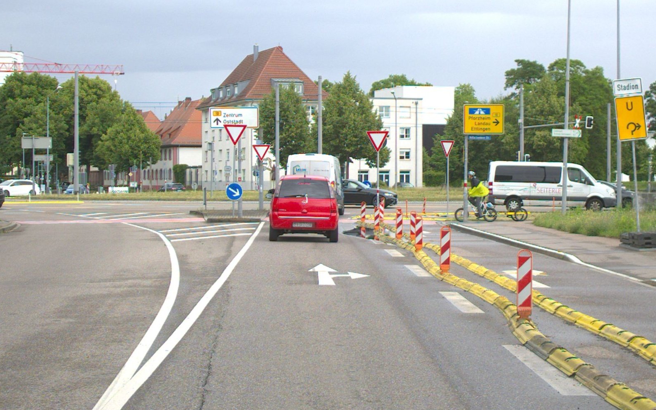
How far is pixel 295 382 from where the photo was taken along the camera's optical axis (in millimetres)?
10484

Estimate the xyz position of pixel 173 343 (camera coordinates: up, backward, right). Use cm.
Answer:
(-126, -1298, -142)

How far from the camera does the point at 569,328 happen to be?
1456 cm

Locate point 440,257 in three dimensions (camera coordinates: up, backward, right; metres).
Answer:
(-0.95, -25.98, 2.05)

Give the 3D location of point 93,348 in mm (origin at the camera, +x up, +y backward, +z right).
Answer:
(-1275, -12684, -2102)

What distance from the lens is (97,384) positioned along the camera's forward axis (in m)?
10.6

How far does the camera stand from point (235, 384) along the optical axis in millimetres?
10235

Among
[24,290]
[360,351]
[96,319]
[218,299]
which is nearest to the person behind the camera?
[360,351]

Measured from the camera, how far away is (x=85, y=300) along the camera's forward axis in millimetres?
17885

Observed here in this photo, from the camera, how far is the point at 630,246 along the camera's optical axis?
30.1m

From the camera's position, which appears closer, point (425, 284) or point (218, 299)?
point (218, 299)

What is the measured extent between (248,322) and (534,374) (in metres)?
4.16

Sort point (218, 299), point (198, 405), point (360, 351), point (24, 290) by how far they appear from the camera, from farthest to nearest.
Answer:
1. point (24, 290)
2. point (218, 299)
3. point (360, 351)
4. point (198, 405)

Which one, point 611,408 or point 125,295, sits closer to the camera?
point 611,408

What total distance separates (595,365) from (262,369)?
2.71m

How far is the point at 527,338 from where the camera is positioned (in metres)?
13.4

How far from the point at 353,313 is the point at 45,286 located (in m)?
6.18

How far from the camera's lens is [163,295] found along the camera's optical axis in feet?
59.7

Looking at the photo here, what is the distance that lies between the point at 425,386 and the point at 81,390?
8.22 feet

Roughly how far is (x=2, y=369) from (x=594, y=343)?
543cm

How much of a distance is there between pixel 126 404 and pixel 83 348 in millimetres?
3327

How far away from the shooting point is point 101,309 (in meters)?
16.5
